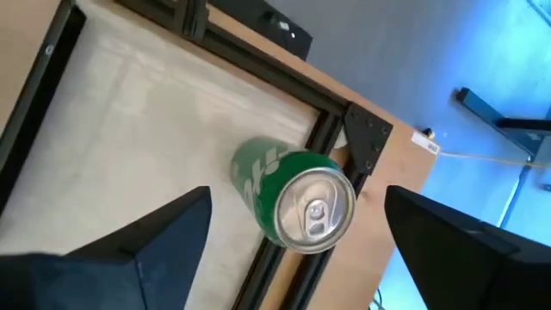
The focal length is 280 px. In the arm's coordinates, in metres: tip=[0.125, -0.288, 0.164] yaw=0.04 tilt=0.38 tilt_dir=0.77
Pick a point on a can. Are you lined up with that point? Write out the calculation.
Can: pixel (294, 186)
Going straight down, the gripper lands at: (253, 167)
Gap right in the image ≈ 0.016 m
Gap up in the image ≈ -0.007 m
Image right, in the arm's axes = (cos(yaw), sin(yaw)) = (cos(0.04), sin(0.04)) = (0.999, 0.040)
Image up, in the arm's axes = (-sin(yaw), cos(yaw)) = (-0.040, 0.999)
Move = gap right · image right + gap up · image up = 0.016 · (0.999, 0.040) + (-0.007) · (-0.040, 0.999) = (0.016, -0.006) m
Target = tip + move = (0.125, -0.288) + (0.016, -0.006) = (0.141, -0.294) m
Distance to move = √(0.016² + (-0.006)²) = 0.017 m
Lined up (within 0.02 m)? 0.017 < 0.02, so yes
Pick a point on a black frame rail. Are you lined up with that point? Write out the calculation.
Black frame rail: pixel (181, 15)
Going straight down, the gripper lands at: (253, 167)
Gap right in the image ≈ -0.045 m
Gap up in the image ≈ 0.115 m
Image right, in the arm's axes = (cos(yaw), sin(yaw)) = (cos(0.04), sin(0.04)) = (0.999, 0.040)
Image up, in the arm's axes = (-sin(yaw), cos(yaw)) = (-0.040, 0.999)
Move = gap right · image right + gap up · image up = -0.045 · (0.999, 0.040) + 0.115 · (-0.040, 0.999) = (-0.050, 0.113) m
Target = tip + move = (0.125, -0.288) + (-0.050, 0.113) = (0.075, -0.175) m
Distance to move = √((-0.050)² + 0.113²) = 0.124 m
Lined up (within 0.02 m)? 0.124 ≥ 0.02, so no
